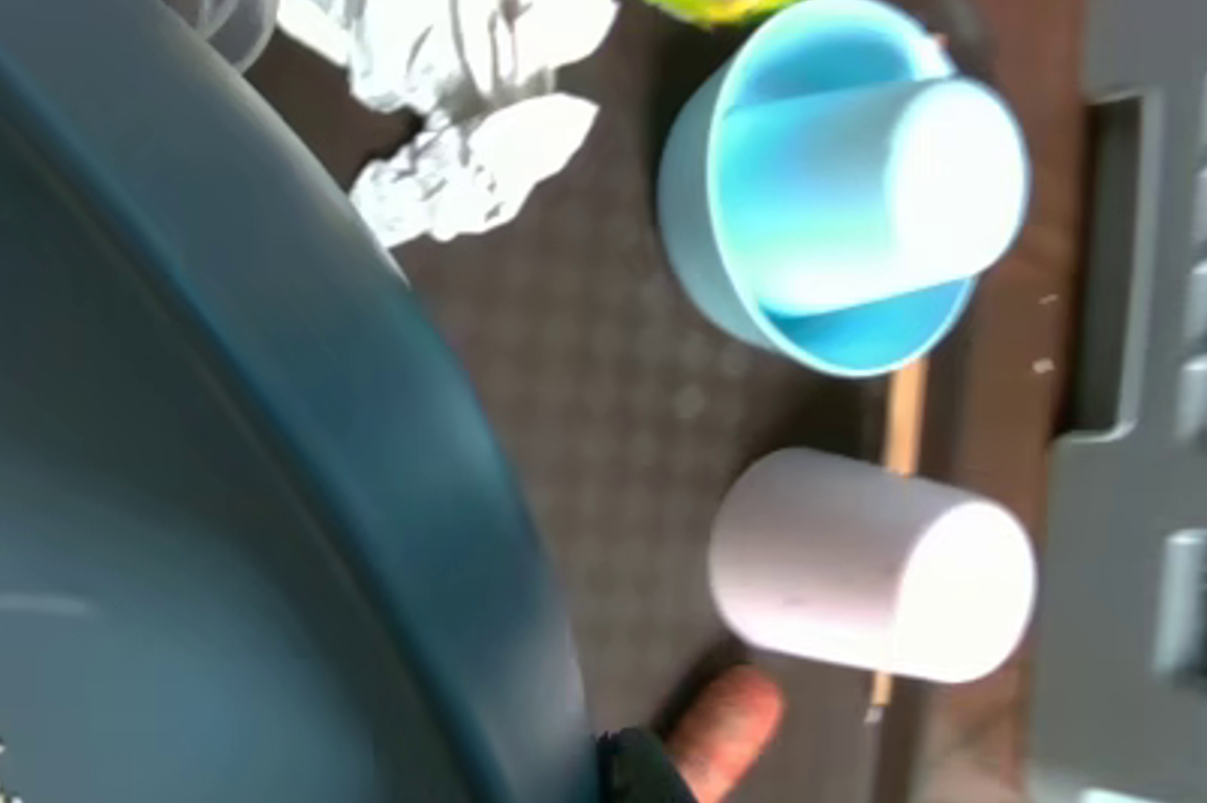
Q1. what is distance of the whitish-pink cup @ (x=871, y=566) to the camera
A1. Roughly 0.293 m.

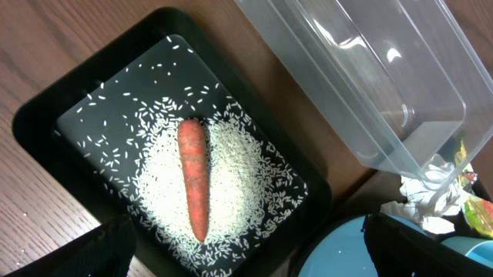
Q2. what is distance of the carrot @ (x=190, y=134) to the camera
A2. Roughly 0.253 m.

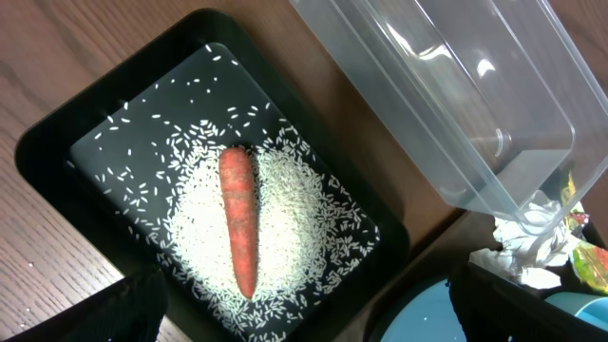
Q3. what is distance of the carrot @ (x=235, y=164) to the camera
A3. Roughly 0.253 m.

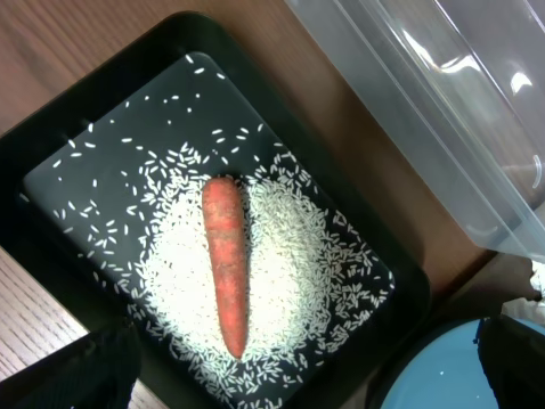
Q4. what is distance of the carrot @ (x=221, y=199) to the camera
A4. Roughly 0.253 m.

